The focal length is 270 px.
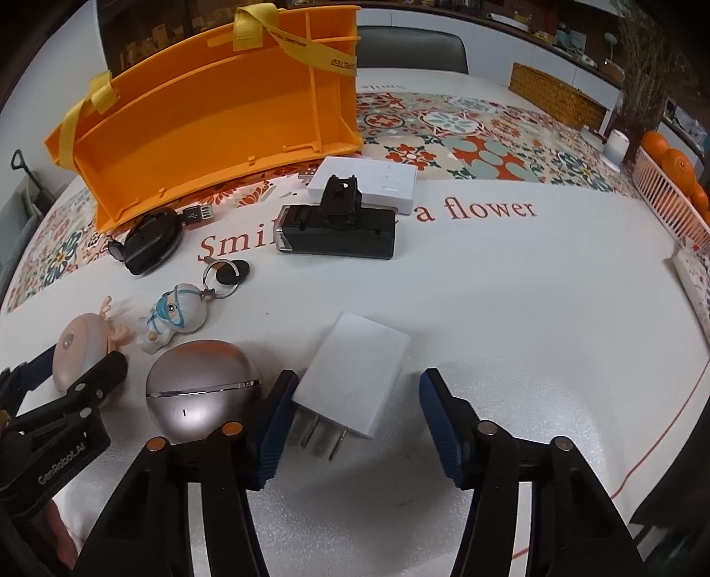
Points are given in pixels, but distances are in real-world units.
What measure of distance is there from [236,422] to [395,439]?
6.9 centimetres

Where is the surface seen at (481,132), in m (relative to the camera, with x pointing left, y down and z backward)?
(-0.154, -0.220, -0.271)

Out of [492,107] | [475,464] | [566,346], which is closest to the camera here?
[475,464]

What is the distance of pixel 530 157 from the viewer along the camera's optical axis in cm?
24.9

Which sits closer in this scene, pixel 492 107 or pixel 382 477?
pixel 382 477

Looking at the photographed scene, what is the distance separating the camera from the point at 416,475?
0.10 meters

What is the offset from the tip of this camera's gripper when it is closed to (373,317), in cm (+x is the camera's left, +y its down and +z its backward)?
(-0.6, -3.0, -1.4)

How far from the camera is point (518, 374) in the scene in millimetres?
125

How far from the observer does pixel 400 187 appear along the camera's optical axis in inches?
6.98

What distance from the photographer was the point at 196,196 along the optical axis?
0.21 m

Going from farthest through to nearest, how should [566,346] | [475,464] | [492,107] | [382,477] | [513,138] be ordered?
1. [492,107]
2. [513,138]
3. [566,346]
4. [382,477]
5. [475,464]

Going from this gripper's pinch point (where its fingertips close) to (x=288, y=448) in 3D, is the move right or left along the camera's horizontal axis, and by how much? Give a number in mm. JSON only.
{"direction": "left", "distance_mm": 34}

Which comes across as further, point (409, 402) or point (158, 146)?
point (158, 146)

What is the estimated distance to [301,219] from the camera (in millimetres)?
151

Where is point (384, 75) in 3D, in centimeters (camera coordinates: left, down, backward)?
(-5.6, -51.7, -45.0)

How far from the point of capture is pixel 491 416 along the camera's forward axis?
115 mm

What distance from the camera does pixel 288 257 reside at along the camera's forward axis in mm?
166

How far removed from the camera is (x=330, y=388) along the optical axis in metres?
0.10

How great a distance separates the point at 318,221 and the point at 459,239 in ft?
0.31

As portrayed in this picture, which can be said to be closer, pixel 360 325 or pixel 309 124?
pixel 360 325

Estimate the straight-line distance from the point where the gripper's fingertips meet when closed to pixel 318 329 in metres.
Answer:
0.04

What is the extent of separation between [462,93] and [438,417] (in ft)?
1.88

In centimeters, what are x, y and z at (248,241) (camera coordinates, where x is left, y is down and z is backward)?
(7.7, -4.4, -17.4)

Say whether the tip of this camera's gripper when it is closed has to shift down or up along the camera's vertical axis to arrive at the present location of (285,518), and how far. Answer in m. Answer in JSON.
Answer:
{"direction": "down", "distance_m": 0.058}

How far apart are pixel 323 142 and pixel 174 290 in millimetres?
173

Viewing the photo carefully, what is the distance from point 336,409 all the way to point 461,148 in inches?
10.97
